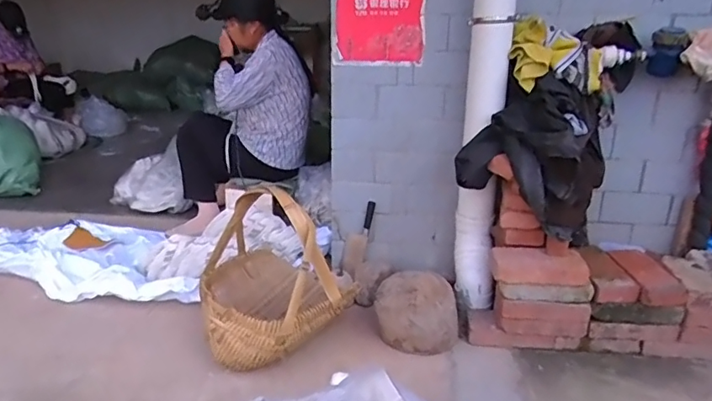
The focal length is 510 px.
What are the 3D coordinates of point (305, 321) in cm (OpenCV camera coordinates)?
(-12.6, 30.5, 130.0)

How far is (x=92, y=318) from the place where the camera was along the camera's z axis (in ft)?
5.19

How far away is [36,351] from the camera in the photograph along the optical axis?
1.42 meters

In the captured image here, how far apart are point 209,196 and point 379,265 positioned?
84.4 centimetres

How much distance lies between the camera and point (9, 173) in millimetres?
2467

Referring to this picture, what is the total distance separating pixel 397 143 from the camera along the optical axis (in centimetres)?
167.9

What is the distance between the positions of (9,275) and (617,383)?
1.94 meters

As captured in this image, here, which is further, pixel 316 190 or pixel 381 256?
pixel 316 190

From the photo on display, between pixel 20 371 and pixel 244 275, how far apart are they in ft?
2.04

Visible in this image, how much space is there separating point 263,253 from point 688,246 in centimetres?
132.7

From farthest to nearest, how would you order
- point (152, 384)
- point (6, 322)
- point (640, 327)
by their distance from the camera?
point (6, 322) → point (640, 327) → point (152, 384)

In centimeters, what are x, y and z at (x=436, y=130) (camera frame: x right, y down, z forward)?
(25.7, -22.2, 164.6)

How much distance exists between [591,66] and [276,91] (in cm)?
109.3

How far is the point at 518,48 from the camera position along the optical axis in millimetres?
1407

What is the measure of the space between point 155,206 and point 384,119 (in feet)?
3.97

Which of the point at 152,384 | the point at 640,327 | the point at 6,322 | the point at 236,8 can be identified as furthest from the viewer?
the point at 236,8

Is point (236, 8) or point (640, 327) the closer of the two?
point (640, 327)

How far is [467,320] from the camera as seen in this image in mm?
1533

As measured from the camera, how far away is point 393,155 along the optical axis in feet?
5.52

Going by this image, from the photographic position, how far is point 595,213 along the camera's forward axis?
1.72m

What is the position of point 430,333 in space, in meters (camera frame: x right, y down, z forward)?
(0.197, 0.351, 1.364)

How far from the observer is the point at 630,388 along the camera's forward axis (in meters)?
1.30

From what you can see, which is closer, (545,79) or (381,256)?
(545,79)
